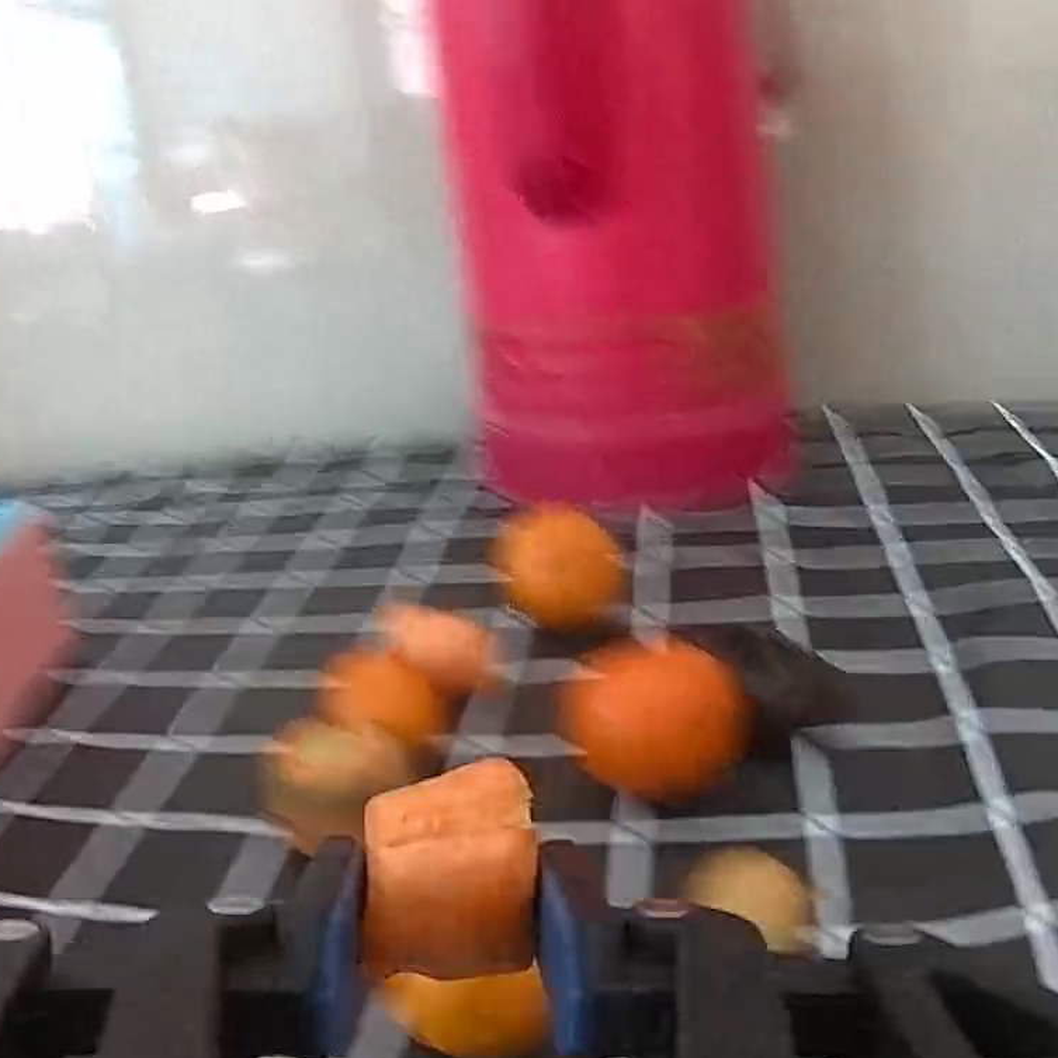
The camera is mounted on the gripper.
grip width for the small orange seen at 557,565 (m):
0.044
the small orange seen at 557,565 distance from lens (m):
0.326
